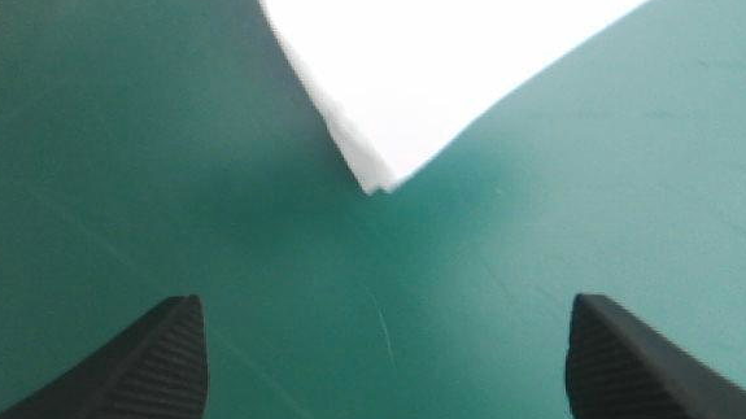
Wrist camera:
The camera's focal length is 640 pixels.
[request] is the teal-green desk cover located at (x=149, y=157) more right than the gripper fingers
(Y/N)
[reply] N
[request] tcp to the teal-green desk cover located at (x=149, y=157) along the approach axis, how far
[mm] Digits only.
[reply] 65
